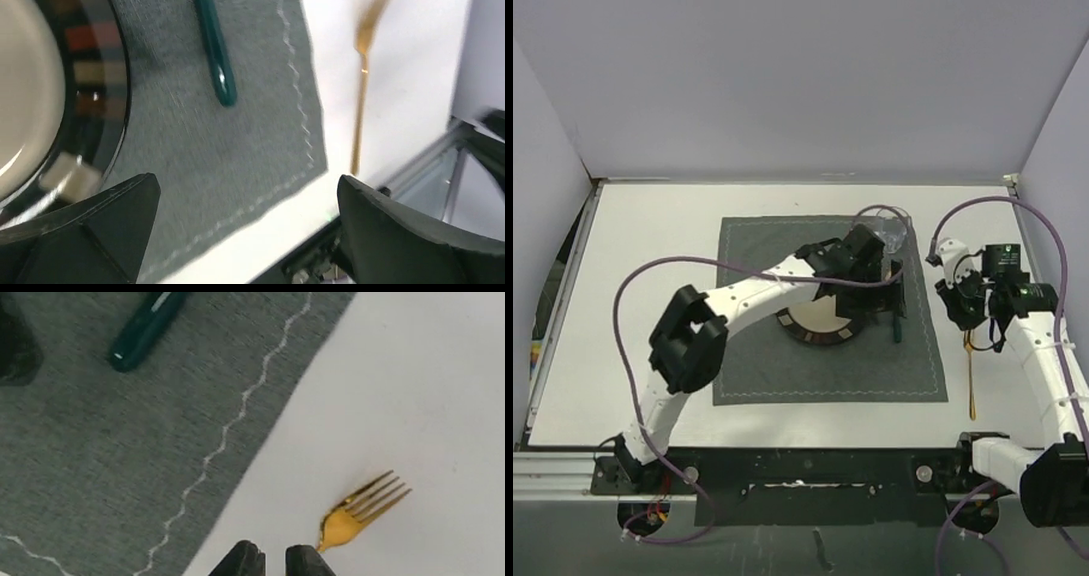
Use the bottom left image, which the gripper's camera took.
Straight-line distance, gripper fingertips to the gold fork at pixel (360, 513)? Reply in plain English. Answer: Right now, the gold fork at pixel (360, 513) is 159mm from the gripper tips.
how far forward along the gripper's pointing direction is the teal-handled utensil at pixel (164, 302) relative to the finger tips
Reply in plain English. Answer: The axial distance from the jaws to the teal-handled utensil at pixel (164, 302) is 152mm.
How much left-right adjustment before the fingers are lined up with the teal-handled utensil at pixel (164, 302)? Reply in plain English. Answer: Laterally, the teal-handled utensil at pixel (164, 302) lies away from the gripper tips by 59mm to the left.
